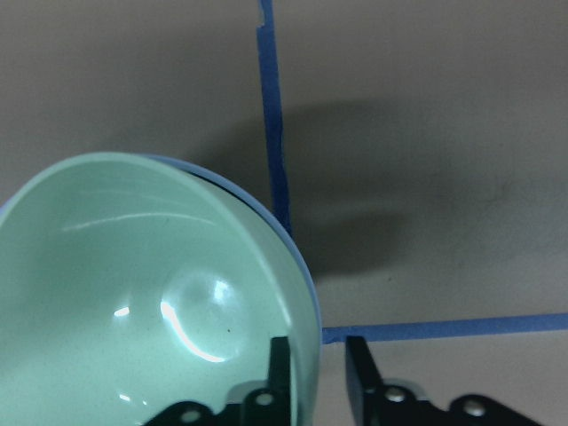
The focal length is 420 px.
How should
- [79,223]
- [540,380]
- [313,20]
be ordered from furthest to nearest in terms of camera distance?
1. [540,380]
2. [313,20]
3. [79,223]

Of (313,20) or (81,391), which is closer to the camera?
(81,391)

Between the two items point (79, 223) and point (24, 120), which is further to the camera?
point (24, 120)

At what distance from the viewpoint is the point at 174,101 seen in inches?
8.87

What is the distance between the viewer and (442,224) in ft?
0.755

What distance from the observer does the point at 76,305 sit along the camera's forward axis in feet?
0.632

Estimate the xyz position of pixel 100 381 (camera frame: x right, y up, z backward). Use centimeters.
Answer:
(-8.9, -8.0, -19.4)

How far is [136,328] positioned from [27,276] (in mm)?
55

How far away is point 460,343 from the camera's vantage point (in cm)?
24.2

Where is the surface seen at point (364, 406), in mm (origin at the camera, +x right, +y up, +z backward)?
(20, -53, -113)

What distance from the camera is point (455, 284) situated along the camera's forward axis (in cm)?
23.5

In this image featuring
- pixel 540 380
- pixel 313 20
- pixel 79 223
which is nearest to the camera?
pixel 79 223

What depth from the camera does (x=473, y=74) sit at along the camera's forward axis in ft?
0.708

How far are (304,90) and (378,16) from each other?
5.3 cm

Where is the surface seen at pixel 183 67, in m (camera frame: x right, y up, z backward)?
(-0.058, 0.077, -0.222)

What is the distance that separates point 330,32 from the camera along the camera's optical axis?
21.6 centimetres

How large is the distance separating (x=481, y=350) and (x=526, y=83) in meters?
0.150

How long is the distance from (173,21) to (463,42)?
15.1 centimetres

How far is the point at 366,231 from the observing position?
0.758 feet

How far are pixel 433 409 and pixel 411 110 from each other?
0.517 feet

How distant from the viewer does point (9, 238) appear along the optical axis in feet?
0.542

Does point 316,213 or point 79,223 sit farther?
point 316,213

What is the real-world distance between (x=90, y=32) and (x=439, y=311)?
0.807 feet
